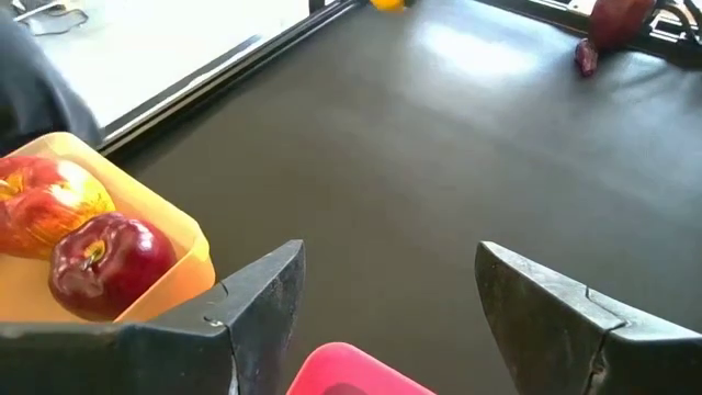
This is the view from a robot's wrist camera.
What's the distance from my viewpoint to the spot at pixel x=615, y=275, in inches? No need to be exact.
12 in
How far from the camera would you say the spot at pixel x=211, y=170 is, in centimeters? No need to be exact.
36 cm
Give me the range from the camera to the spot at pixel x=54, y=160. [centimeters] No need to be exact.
26 cm
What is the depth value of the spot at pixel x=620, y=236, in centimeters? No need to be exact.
32 cm
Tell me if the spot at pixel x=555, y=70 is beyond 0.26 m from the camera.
yes
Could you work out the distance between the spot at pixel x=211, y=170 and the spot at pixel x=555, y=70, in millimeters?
450 mm
